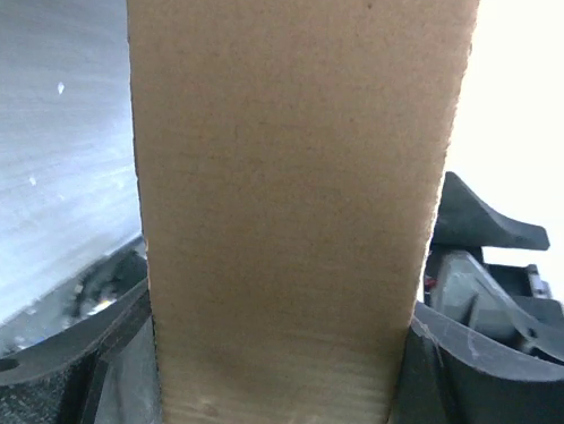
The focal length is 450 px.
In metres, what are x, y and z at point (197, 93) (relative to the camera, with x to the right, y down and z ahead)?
(-0.015, -0.021, 0.079)

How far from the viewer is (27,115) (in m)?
0.24

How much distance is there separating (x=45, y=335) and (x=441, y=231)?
39.6 cm

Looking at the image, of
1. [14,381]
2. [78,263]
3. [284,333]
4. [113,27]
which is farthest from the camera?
[78,263]

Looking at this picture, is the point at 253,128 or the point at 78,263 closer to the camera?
the point at 253,128

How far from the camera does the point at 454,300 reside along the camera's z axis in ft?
0.98

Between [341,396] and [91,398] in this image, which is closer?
[91,398]

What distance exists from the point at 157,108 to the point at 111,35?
244 mm

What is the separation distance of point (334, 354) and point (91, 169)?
319 mm

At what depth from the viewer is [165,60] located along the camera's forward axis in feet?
0.26

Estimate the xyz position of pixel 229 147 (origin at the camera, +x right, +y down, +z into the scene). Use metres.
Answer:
(-0.010, -0.012, 0.082)

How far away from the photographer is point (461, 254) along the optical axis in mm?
283

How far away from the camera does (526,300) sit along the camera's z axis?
33.4 centimetres

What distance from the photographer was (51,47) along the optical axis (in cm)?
23.4

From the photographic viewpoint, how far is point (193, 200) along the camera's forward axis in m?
0.09

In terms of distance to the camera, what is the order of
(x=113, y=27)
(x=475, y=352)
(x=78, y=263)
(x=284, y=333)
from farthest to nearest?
1. (x=78, y=263)
2. (x=113, y=27)
3. (x=284, y=333)
4. (x=475, y=352)

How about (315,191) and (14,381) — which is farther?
(315,191)

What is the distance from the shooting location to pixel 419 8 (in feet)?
0.23

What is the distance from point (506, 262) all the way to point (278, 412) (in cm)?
33.6

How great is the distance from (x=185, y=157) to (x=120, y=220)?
461 mm

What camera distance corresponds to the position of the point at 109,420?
7.7 centimetres

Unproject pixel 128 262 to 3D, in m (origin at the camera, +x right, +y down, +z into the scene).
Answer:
(-0.189, 0.062, 0.545)

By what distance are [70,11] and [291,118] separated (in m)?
0.21
